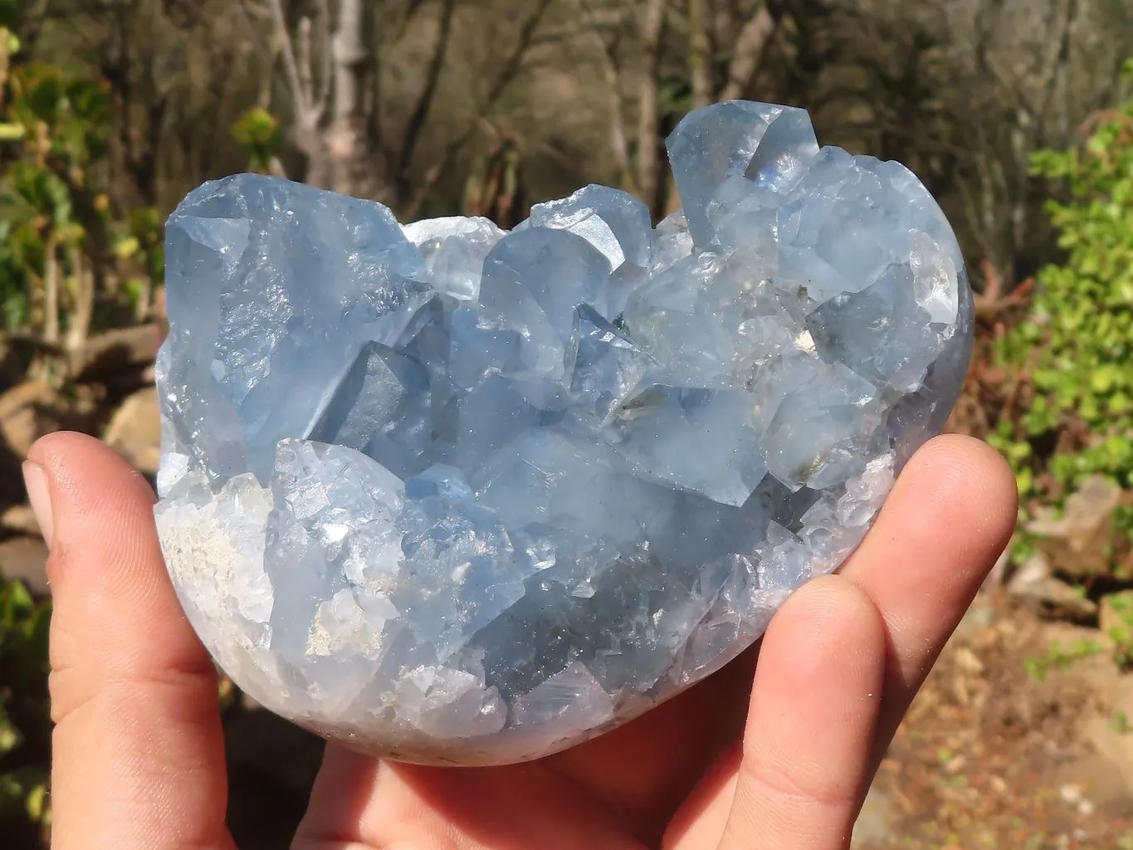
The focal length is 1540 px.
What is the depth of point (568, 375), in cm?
19.0
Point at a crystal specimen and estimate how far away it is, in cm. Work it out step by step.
Pixel: (542, 431)
Edges: (168, 549), (967, 295)
Apparent span = √((967 - 168)² + (549 - 295)²) = 838 px
Physical span ≈ 10.3 cm
Distance = focal length · physical span / apparent span = 1540 · 10.3 / 838 = 18.9 cm
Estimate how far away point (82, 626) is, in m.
0.195
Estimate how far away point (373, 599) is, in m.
0.174
